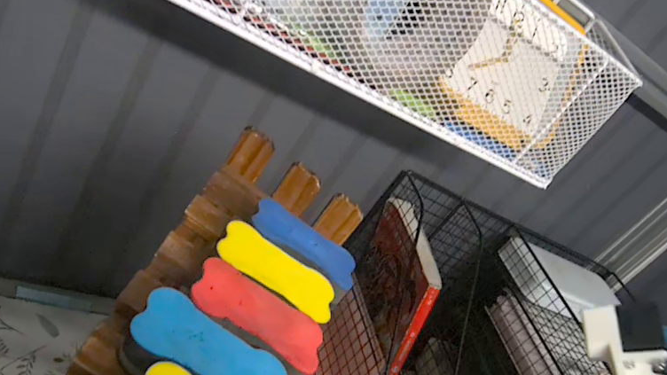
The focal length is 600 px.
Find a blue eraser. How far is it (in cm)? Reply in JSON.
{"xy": [337, 263], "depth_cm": 26.5}
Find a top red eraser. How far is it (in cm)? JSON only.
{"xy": [231, 296], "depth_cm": 22.4}
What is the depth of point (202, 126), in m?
0.55
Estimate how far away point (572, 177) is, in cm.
72.0
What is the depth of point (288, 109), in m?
0.56
